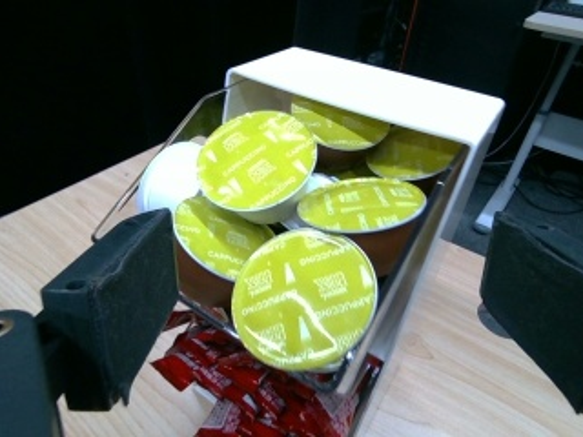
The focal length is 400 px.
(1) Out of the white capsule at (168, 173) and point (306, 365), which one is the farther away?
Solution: The white capsule at (168, 173)
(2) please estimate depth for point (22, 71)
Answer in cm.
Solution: 113.5 cm
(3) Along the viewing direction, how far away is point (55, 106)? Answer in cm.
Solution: 123.6 cm
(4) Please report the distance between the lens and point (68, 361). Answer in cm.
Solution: 6.6 cm
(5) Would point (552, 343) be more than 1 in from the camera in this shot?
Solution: Yes
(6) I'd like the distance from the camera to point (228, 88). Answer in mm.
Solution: 218 mm
